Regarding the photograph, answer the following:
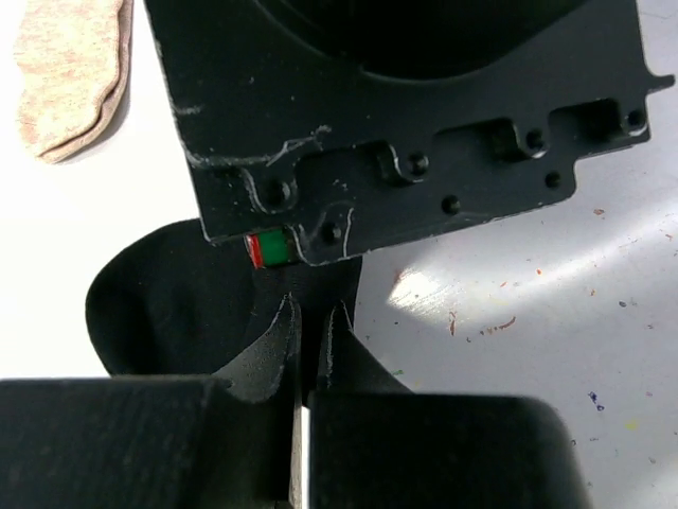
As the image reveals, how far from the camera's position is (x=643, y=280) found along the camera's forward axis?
0.13 metres

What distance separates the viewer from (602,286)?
13.8cm

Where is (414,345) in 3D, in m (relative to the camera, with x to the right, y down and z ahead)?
(0.030, 0.034, 0.160)

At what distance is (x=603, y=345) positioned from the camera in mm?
137

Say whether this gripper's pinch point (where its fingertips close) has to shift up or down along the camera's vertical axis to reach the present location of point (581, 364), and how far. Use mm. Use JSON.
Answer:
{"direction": "down", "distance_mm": 19}

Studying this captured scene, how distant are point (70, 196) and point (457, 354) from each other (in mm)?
228

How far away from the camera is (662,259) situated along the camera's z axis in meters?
0.13

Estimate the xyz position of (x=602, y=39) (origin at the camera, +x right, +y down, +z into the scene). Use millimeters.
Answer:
(42, -35, 66)

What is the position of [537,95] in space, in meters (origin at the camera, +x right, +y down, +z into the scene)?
(0.031, -0.025, 0.063)

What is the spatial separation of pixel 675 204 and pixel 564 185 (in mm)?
92

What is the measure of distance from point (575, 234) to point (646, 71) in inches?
3.26

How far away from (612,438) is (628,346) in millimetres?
31

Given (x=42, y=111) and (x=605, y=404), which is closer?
(x=605, y=404)

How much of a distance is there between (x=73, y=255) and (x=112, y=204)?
0.04 m

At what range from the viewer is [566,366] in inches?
5.54

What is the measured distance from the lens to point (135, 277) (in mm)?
173

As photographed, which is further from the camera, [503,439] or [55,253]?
[55,253]

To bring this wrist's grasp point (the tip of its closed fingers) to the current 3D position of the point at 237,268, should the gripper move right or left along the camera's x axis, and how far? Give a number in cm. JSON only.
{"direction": "left", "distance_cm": 3.6}

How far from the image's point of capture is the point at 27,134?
0.24m

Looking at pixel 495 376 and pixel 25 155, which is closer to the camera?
pixel 495 376

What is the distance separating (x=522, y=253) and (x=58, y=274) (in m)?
0.24

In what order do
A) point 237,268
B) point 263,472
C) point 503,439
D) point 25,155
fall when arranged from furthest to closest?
1. point 25,155
2. point 237,268
3. point 263,472
4. point 503,439

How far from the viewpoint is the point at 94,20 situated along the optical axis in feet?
0.74

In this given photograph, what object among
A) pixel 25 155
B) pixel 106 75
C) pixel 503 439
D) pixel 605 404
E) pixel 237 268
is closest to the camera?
pixel 503 439

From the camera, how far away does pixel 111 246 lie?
22.3cm

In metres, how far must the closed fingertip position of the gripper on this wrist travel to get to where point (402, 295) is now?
0.03

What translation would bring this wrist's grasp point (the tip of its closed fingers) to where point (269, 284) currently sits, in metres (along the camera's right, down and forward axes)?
(-0.021, -0.007, 0.014)
